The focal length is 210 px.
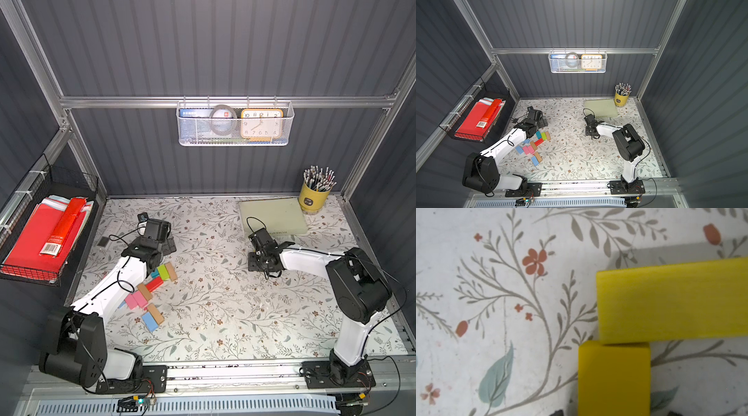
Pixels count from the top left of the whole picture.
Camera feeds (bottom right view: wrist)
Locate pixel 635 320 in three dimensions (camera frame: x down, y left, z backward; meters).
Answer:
(0.003, -0.022, -0.082)

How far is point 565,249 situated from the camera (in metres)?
0.10

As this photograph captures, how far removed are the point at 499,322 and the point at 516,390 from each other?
33mm

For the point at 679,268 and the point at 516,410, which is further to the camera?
the point at 516,410

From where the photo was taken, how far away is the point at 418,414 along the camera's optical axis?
13.0 cm

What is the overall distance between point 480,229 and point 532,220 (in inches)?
1.11

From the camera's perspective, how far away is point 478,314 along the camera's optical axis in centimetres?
11.8

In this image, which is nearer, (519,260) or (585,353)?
(585,353)

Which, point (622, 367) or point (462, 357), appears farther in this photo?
point (462, 357)

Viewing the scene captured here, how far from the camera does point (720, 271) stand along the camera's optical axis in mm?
72

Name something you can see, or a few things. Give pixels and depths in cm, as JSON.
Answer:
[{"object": "yellow block", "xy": [614, 382], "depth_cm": 8.5}]

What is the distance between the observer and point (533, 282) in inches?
4.31

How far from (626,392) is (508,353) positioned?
0.06m

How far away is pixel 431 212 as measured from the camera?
12.3cm

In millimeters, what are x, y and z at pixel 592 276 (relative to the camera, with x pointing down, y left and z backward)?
(-16, -5, -101)

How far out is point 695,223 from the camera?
0.09m

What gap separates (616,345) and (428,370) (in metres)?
0.10

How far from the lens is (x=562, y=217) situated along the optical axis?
104 mm
